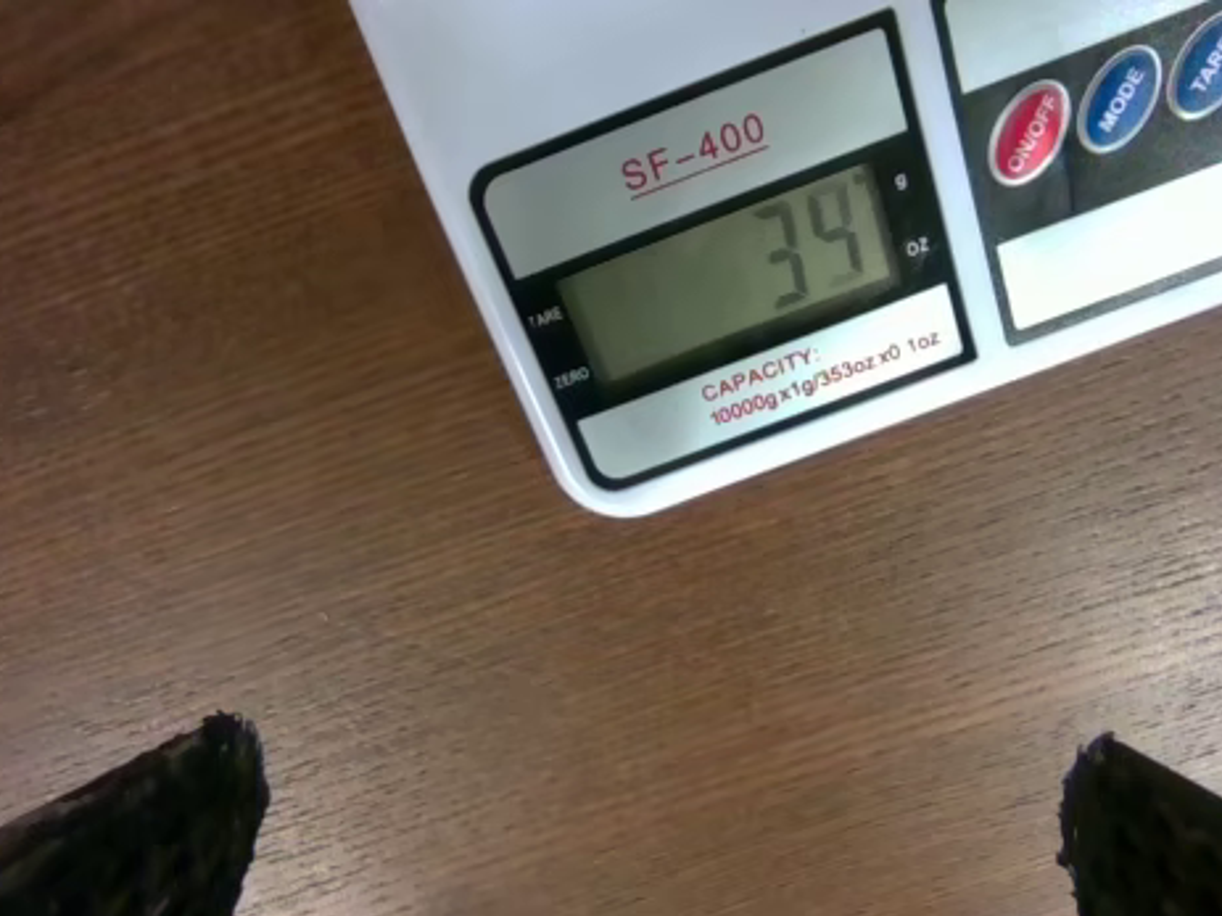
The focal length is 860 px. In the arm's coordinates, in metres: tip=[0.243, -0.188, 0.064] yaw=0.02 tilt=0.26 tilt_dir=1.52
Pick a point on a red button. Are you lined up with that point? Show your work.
Red button: at (1033, 122)
Going straight down, the gripper lands at: (668, 573)
Gap right in the image ≈ 0.057 m
Gap up in the image ≈ 0.080 m
Image right, in the arm's axes = (cos(yaw), sin(yaw)) = (cos(0.02), sin(0.02)) = (1.000, 0.020)
Image up, in the arm's axes = (-sin(yaw), cos(yaw)) = (-0.020, 1.000)
Move = gap right * image right + gap up * image up = 0.057 * (1.000, 0.020) + 0.080 * (-0.020, 1.000) = (0.055, 0.081) m
Goal = tip + move = (0.243, -0.188) + (0.055, 0.081) = (0.298, -0.107) m
Length of the move = sqrt(0.055^2 + 0.081^2) = 0.098 m
Lined up (within 0.02 m)? 0.098 >= 0.02, so no
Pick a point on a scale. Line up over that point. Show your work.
Scale: at (816, 209)
Going straight down, the gripper lands at: (668, 573)
Gap right in the image ≈ 0.023 m
Gap up in the image ≈ 0.067 m
Image right, in the arm's axes = (cos(yaw), sin(yaw)) = (cos(0.02), sin(0.02)) = (1.000, 0.020)
Image up, in the arm's axes = (-sin(yaw), cos(yaw)) = (-0.020, 1.000)
Move = gap right * image right + gap up * image up = 0.023 * (1.000, 0.020) + 0.067 * (-0.020, 1.000) = (0.022, 0.067) m
Goal = tip + move = (0.243, -0.188) + (0.022, 0.067) = (0.265, -0.121) m
Length of the move = sqrt(0.022^2 + 0.067^2) = 0.071 m
Lined up before moving (within 0.02 m)? 0.071 >= 0.02, so no
